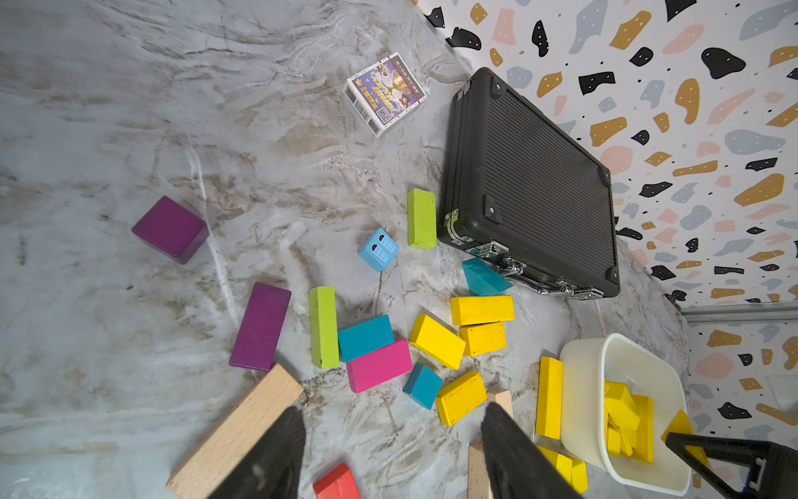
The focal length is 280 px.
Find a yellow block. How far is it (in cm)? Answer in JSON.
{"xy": [433, 338], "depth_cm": 28.9}
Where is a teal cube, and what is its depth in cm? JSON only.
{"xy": [422, 387], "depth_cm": 27.2}
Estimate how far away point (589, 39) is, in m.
0.376
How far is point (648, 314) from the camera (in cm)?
58.1
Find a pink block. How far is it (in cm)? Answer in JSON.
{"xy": [383, 364], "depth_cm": 25.7}
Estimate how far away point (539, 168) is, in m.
0.358
